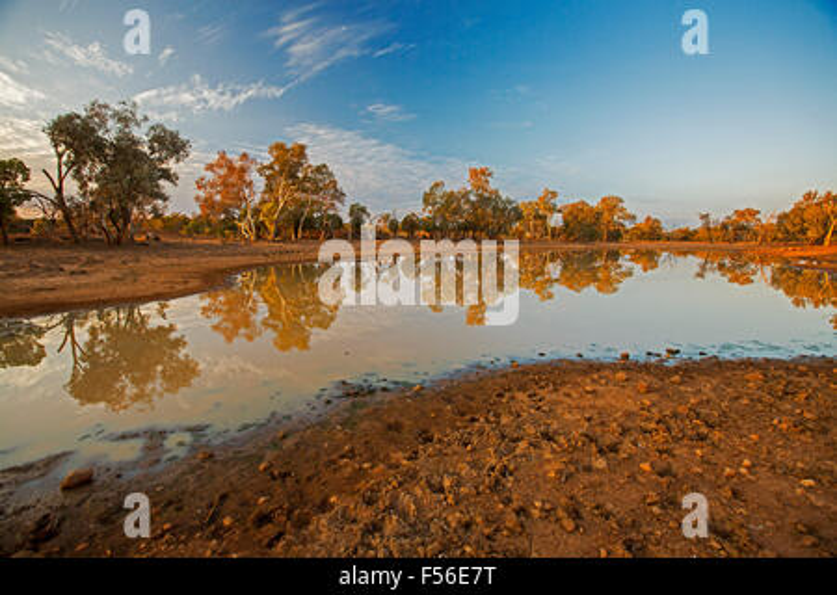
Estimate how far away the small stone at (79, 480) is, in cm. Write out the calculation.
Endpoints: (59, 483), (93, 474)
True span: about 36.5 cm
Span in pixels = sqrt((93 - 59)^2 + (483 - 474)^2) = 35 px
Focal length: about 340 px
Distance from the camera = focal length * true span / span in pixels = 340 * 36.5 / 35 = 354.6 cm
